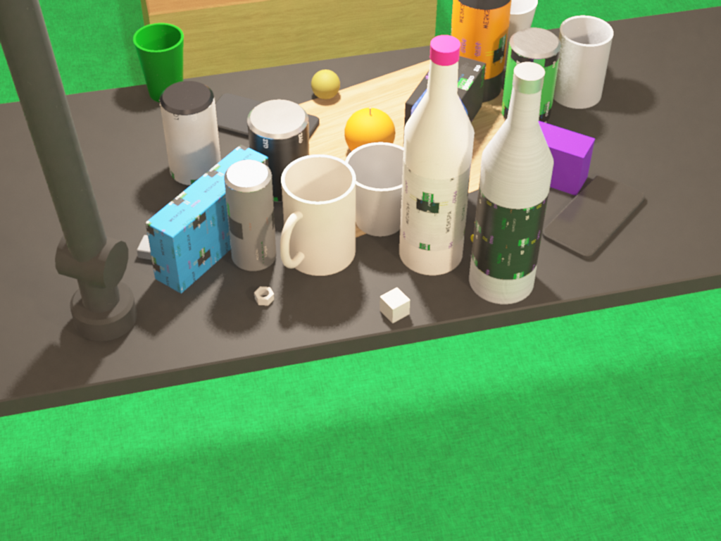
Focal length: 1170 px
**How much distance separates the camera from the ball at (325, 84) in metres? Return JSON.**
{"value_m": 1.6}

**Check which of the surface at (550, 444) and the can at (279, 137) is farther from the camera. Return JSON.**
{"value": "surface at (550, 444)"}

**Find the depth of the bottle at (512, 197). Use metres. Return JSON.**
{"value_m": 1.2}

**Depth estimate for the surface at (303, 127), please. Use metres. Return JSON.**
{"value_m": 1.4}

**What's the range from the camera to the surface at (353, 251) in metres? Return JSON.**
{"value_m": 1.4}

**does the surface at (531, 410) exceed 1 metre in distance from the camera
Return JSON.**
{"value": true}

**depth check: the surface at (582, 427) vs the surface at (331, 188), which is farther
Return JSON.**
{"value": "surface at (582, 427)"}

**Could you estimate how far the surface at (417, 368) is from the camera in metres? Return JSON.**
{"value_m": 2.5}

